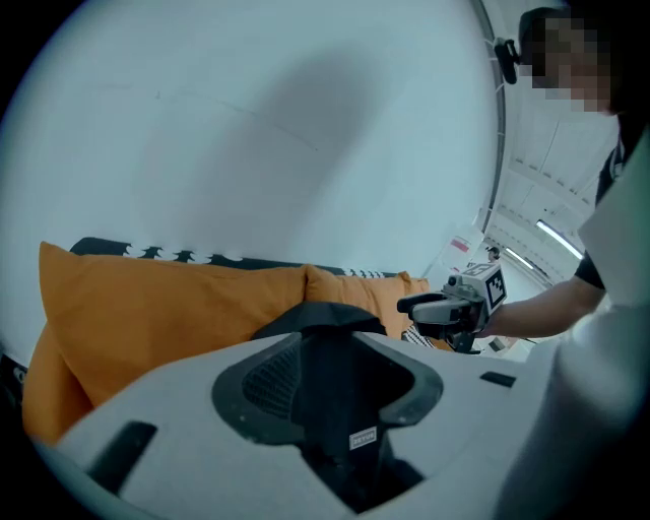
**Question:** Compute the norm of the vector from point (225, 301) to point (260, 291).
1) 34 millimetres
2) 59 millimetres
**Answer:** 2)

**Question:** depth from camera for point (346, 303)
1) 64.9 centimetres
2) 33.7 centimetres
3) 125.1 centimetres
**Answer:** 2)

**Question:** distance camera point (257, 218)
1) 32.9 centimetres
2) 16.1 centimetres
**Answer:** 1)

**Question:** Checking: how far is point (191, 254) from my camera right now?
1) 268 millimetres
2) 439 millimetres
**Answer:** 1)

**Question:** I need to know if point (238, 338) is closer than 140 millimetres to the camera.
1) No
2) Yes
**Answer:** 1)

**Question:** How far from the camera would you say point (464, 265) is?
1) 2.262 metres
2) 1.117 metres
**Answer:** 2)

